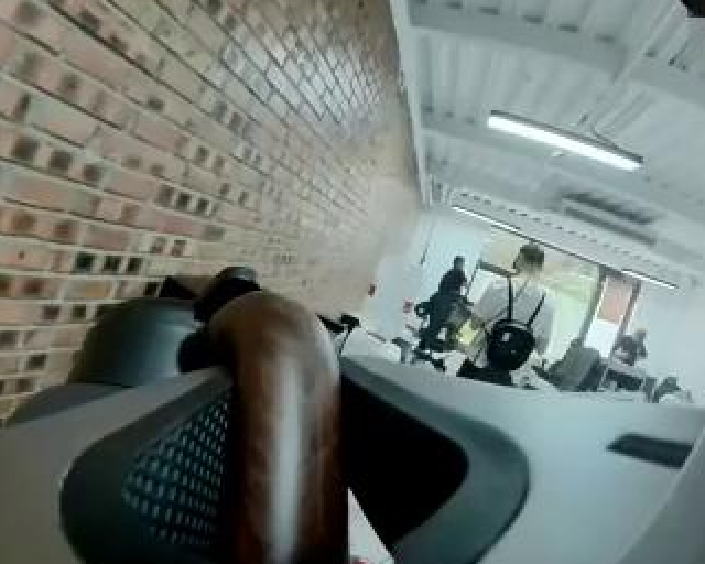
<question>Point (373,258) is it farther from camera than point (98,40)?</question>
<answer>yes</answer>
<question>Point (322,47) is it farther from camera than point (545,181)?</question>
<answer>no</answer>
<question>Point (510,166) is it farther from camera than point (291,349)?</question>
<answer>yes</answer>
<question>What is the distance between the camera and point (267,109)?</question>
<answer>roughly 84.3 centimetres</answer>
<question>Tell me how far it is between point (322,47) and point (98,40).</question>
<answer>roughly 81.8 centimetres</answer>
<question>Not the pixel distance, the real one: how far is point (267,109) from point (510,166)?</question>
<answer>roughly 418.6 centimetres</answer>
